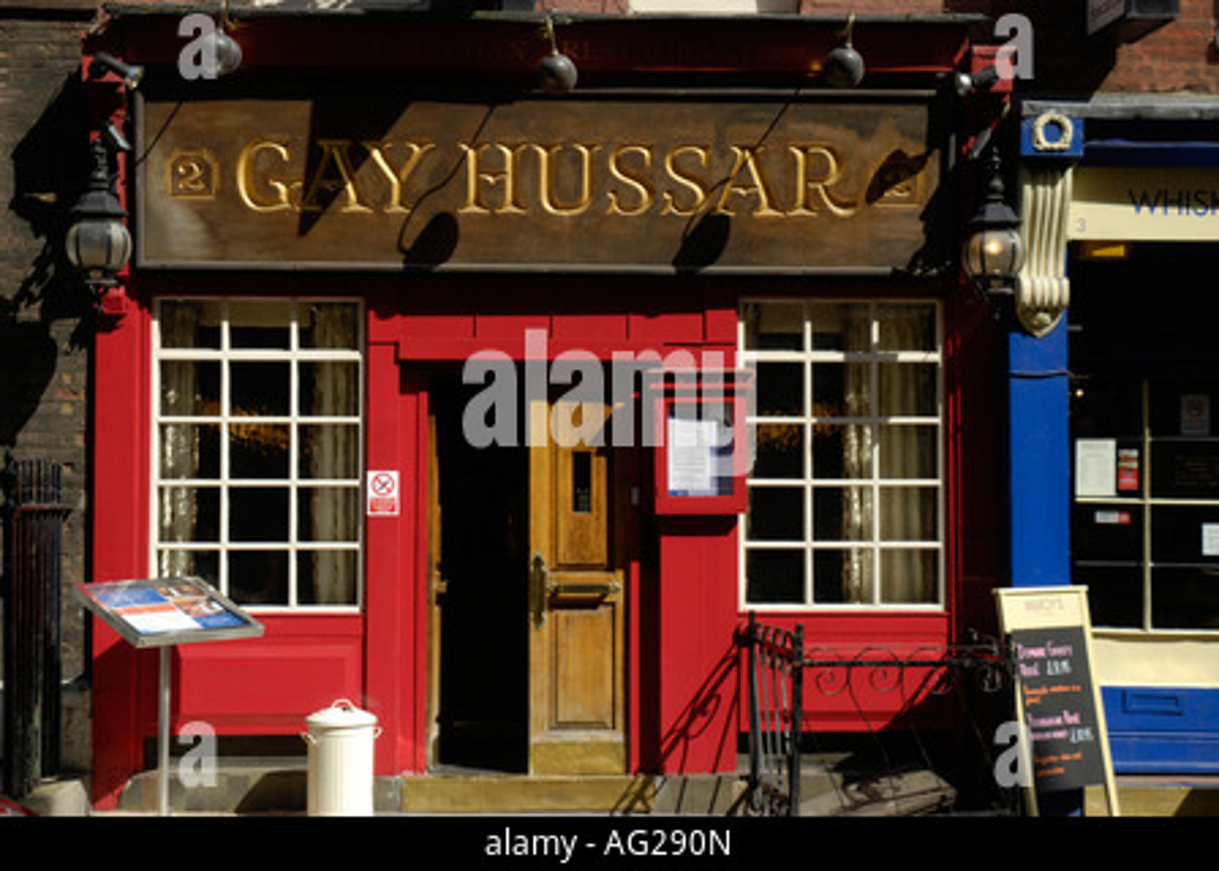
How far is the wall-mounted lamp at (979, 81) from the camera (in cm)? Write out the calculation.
Endpoints: (953, 87), (997, 71)
True size ≈ 28.2 cm
Apparent size = √((997 − 953)² + (87 − 71)²) = 47 px
Focal length ≈ 1410 px
Depth = focal length × true size ÷ apparent size = 1410 × 28.2 ÷ 47 = 846.0 cm
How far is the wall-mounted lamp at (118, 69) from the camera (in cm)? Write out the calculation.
Endpoints: (91, 61), (142, 80)
True size ≈ 31.7 cm
Apparent size = √((142 − 91)² + (80 − 61)²) = 54 px
Depth = focal length × true size ÷ apparent size = 1410 × 31.7 ÷ 54 = 827.7 cm
